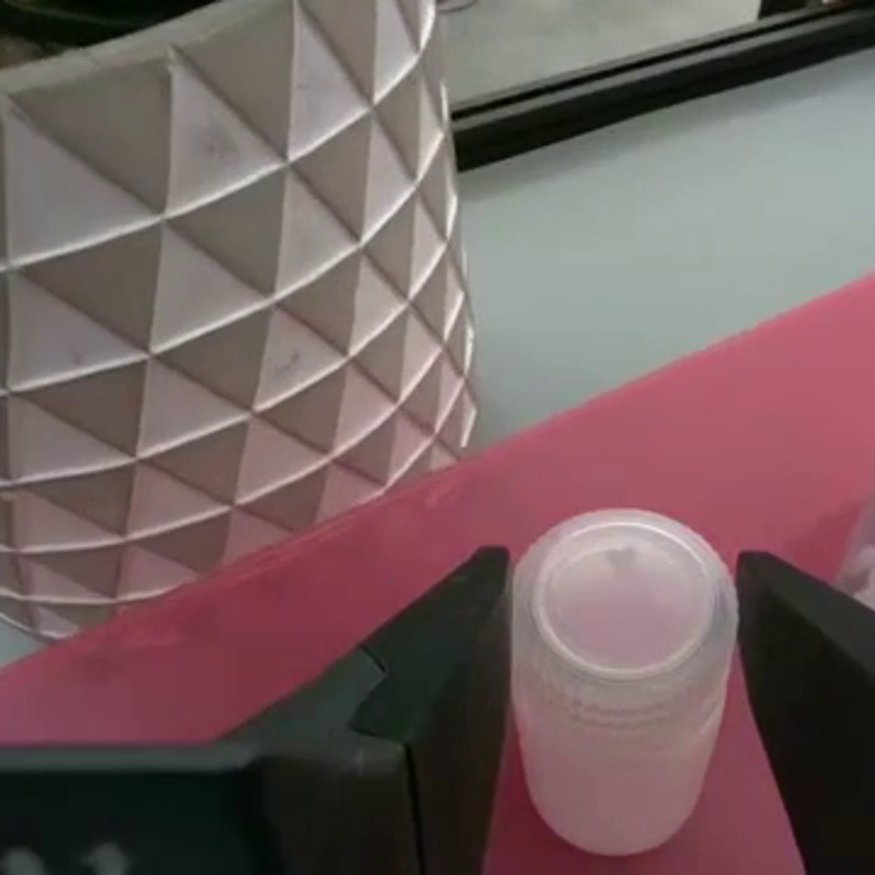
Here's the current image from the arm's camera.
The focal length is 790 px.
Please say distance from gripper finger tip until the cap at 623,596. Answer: approx 0.1 inches
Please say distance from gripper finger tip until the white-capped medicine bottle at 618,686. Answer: approx 0.6 inches
